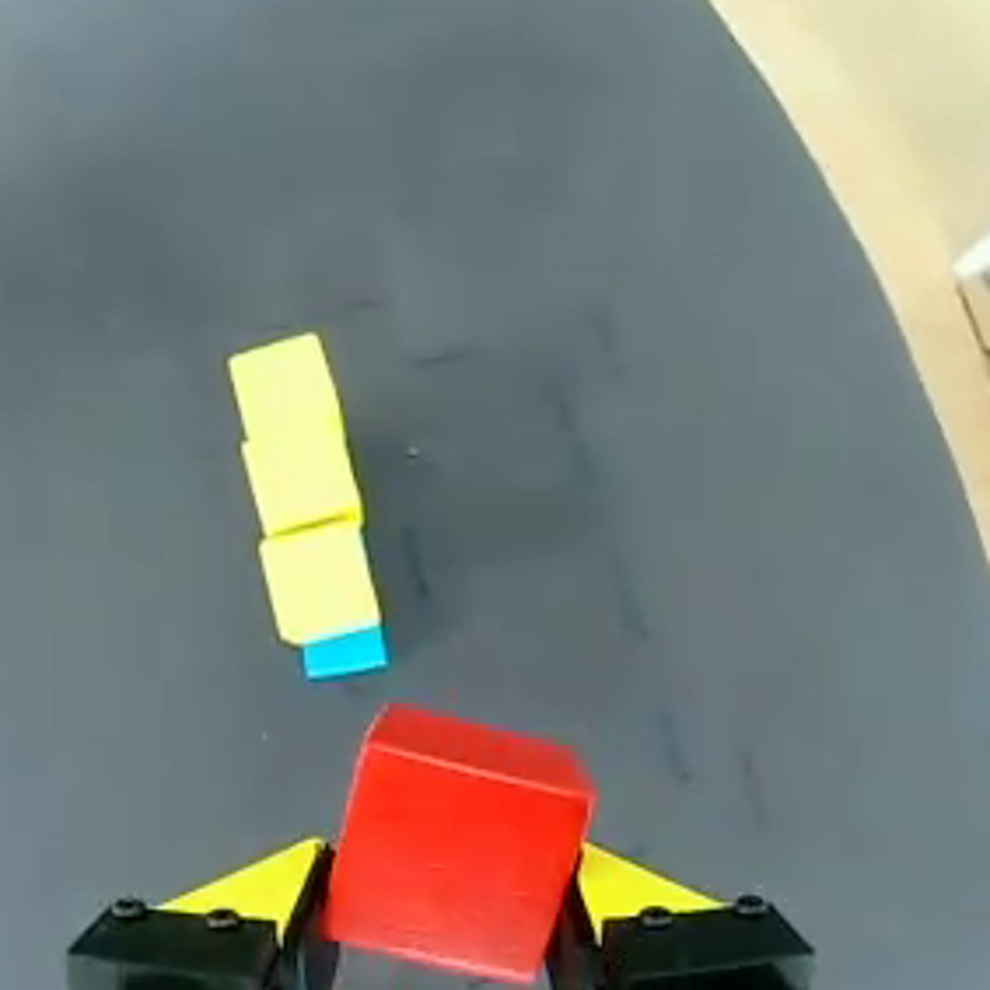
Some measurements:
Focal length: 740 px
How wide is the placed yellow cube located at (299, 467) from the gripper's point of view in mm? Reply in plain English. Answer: Roughly 31 millimetres.
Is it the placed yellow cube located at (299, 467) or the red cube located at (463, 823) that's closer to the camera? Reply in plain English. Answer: That would be the red cube.
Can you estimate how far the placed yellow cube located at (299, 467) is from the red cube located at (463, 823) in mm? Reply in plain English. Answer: My estimate is 151 millimetres.
